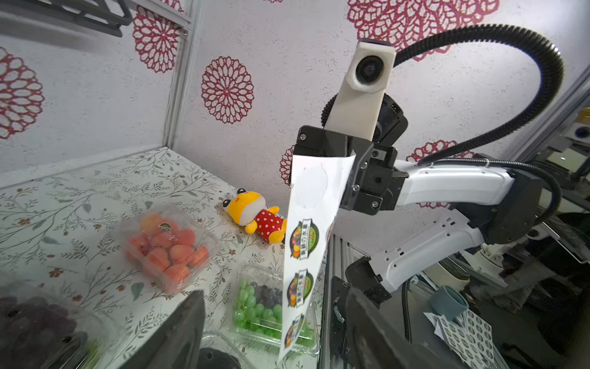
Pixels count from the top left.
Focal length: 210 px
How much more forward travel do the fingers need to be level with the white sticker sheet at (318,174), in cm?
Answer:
3.6
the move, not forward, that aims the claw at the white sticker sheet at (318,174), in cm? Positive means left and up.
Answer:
-2.0, +4.2
